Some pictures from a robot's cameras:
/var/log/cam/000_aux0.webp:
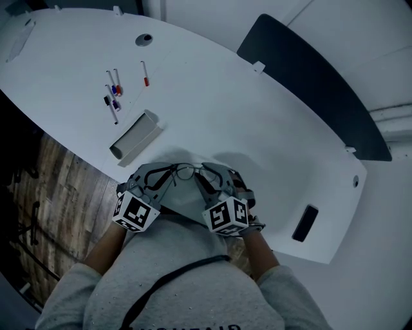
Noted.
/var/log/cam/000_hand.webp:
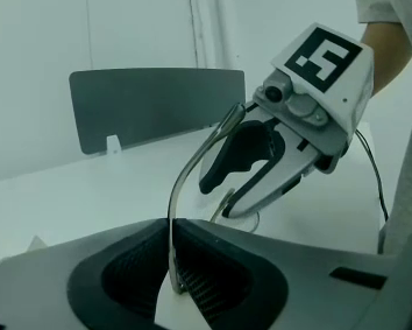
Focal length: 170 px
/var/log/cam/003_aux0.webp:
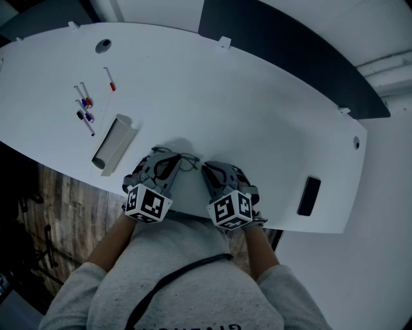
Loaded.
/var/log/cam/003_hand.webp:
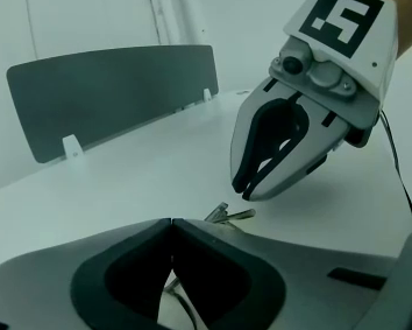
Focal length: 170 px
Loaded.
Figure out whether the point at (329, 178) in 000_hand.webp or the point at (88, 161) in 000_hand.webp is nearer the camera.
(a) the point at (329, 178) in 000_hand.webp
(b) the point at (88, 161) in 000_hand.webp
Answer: (a)
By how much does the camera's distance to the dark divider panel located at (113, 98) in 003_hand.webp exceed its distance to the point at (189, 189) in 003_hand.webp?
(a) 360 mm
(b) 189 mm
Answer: (b)
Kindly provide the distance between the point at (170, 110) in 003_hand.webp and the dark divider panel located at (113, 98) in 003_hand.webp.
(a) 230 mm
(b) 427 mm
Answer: (a)
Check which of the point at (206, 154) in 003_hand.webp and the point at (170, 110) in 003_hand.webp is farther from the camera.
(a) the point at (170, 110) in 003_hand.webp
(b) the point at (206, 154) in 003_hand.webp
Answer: (a)
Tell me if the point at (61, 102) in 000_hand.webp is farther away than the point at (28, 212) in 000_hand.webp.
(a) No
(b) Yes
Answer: (b)
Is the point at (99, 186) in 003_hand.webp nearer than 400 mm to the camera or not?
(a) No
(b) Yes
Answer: (b)
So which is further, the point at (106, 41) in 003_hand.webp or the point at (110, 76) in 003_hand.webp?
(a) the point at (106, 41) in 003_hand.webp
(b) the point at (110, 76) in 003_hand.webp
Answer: (a)
